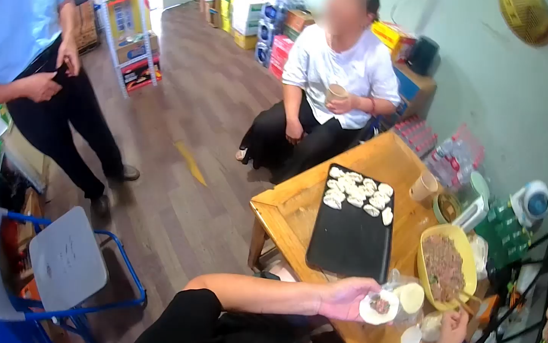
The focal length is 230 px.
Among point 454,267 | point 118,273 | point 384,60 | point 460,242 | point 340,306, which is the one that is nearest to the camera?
point 340,306

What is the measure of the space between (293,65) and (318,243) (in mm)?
778

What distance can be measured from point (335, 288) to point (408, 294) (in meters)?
0.266

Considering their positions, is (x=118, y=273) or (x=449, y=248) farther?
(x=118, y=273)

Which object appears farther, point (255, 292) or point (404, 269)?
point (404, 269)

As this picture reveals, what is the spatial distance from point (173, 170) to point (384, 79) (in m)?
1.246

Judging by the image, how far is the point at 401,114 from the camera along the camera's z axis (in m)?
1.212

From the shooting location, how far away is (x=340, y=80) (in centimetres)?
89.9

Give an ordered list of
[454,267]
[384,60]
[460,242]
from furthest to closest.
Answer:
[384,60] > [460,242] > [454,267]

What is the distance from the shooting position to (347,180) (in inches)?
25.40

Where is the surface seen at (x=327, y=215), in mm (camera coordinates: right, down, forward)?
(142, 113, 597)

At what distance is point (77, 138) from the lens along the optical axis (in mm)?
836

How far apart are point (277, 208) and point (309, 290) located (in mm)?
263

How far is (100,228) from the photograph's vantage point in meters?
1.032

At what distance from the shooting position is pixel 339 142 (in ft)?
3.434

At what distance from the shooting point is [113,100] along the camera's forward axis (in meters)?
1.650

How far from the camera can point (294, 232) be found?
0.557 metres

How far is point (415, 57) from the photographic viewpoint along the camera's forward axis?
3.611 feet

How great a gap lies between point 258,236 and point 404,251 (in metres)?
0.519

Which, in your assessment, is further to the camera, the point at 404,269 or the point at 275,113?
the point at 275,113

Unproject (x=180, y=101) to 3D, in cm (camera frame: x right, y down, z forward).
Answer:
(-71.9, -55.7, 165.5)

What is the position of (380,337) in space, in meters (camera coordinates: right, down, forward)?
(0.271, 0.400, 0.423)

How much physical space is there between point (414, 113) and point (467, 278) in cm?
120.5
